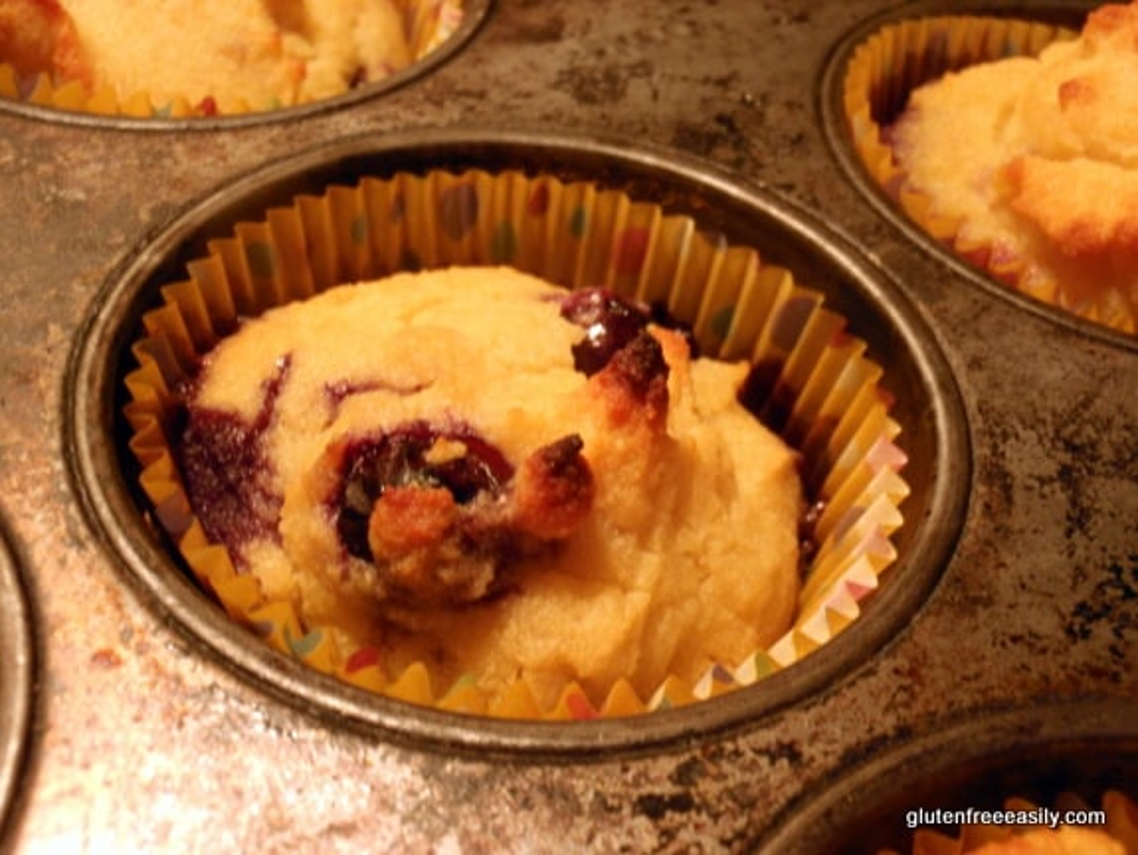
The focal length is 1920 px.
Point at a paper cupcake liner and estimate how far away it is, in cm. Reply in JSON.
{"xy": [559, 254], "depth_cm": 16.8}
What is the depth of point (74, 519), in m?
0.131
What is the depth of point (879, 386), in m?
0.154
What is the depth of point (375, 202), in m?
0.162
